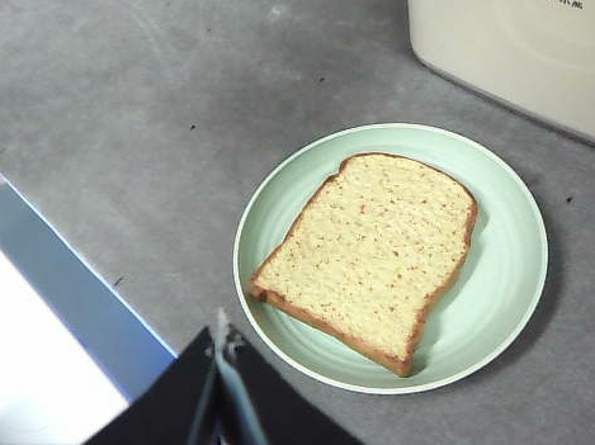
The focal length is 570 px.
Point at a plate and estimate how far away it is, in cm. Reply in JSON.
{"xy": [491, 302], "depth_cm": 36.0}
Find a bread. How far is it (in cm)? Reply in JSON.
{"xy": [376, 247], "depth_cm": 38.0}
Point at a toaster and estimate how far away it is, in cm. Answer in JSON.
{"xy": [513, 6], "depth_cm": 33.9}
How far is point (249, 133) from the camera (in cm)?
49.3
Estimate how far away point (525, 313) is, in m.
0.333
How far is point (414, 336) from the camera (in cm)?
34.6
